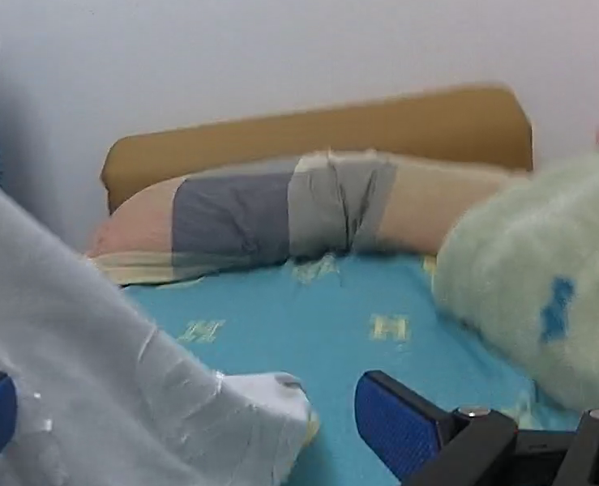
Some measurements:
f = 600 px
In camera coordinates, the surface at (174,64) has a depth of 1187 millimeters.
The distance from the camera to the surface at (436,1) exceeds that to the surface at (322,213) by 324 millimeters.
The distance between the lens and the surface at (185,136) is 1135 millimeters.
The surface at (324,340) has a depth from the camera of 580 millimeters.
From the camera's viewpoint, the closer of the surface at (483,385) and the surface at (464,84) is the surface at (483,385).
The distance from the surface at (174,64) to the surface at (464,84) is 595 millimeters.
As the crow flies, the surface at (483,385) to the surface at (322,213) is 385 millimeters.
